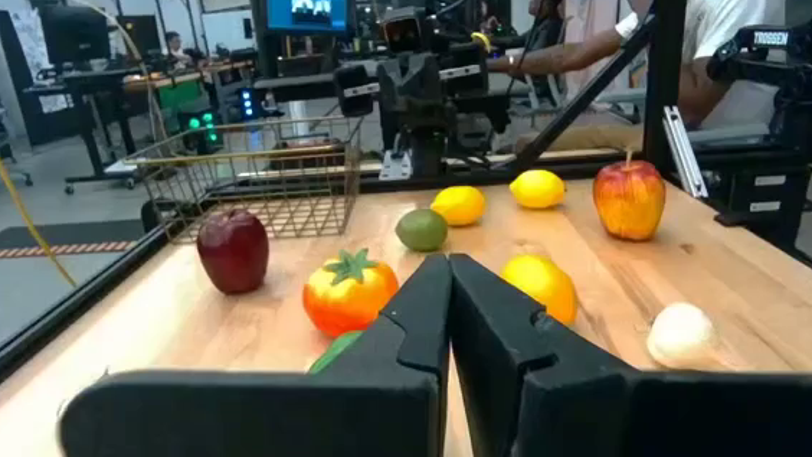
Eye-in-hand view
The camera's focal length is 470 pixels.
The small white garlic bulb at pixel 681,336 lies at roughly 31cm from the camera.
The left/right gap between the gripper fingers and the small white garlic bulb at pixel 681,336 measures 17cm to the right.
According to the wrist camera, the small white garlic bulb at pixel 681,336 sits relative to the claw's center line at 13cm down.
